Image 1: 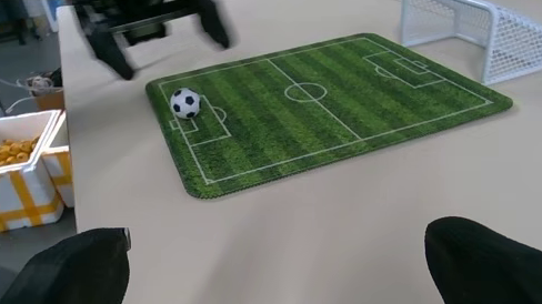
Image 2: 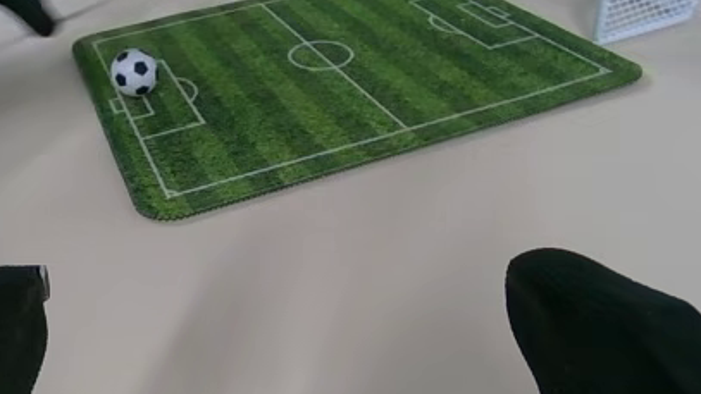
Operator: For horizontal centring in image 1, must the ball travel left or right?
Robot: Right.
